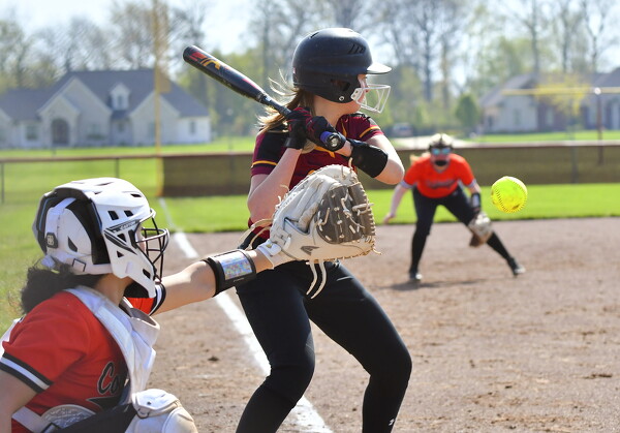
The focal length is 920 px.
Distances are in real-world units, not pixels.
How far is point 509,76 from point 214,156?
5137cm

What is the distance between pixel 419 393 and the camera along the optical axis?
5.34m

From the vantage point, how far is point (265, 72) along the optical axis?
1873 inches

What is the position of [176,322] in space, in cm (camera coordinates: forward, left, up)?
(780, 114, -90)

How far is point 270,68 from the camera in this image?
48.5 m

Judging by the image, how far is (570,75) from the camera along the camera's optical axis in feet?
180

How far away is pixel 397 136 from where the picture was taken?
173 ft

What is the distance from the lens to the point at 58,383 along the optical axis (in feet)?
8.81

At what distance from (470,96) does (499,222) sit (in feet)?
154

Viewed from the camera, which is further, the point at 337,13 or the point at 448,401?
the point at 337,13

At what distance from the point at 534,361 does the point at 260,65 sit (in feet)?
145

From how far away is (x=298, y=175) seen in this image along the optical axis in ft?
12.2

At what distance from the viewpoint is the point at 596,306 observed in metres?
8.07

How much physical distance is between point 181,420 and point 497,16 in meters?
63.3

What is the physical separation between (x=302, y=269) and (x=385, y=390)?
2.00 feet

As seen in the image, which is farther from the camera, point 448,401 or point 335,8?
point 335,8

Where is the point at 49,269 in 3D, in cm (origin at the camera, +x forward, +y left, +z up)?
(276, 79, -16)

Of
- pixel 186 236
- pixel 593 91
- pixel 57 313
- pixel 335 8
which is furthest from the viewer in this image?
pixel 335 8

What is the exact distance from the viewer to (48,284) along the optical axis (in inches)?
108

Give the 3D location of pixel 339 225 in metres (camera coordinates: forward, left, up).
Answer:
(2.99, -0.10, -0.03)

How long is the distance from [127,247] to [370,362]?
4.44 feet

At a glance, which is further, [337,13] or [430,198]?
[337,13]

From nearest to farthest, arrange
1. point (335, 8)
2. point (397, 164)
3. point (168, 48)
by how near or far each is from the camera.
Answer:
1. point (397, 164)
2. point (168, 48)
3. point (335, 8)
